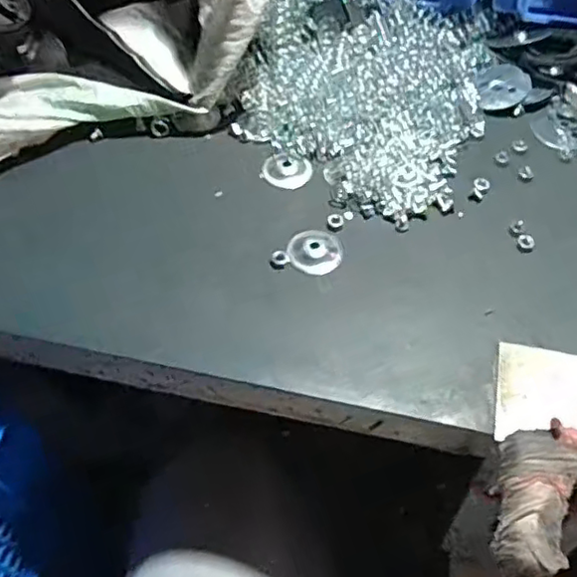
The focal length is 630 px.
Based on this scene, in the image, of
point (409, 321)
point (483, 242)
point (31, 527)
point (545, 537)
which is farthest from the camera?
point (31, 527)

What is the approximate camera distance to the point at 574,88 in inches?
18.09

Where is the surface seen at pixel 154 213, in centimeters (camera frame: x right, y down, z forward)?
(-8.6, -4.8, 41.3)

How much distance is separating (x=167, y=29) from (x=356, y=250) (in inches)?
9.07

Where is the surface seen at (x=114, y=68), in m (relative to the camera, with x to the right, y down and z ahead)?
(-0.119, -0.152, 0.449)

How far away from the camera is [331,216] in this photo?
1.321ft

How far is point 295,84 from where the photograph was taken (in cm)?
45.9

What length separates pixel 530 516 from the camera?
10.01 inches

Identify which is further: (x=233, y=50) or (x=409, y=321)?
(x=233, y=50)

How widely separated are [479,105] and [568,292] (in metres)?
0.170

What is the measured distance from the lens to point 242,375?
0.340m

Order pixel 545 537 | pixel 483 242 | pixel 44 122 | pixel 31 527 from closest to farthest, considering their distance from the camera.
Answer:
1. pixel 545 537
2. pixel 483 242
3. pixel 44 122
4. pixel 31 527

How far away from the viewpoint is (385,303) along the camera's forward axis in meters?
0.363

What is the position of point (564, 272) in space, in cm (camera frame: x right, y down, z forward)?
(16.8, -1.0, 37.6)

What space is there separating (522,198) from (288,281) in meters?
0.169

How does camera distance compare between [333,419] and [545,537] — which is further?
[333,419]

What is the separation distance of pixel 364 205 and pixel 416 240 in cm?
4.2

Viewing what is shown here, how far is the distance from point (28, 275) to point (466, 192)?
0.279 meters

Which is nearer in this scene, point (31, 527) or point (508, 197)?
point (508, 197)

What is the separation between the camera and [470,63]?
1.600ft

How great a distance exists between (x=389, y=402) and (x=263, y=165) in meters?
0.192

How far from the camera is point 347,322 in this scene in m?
0.358

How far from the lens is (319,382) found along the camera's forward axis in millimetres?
337
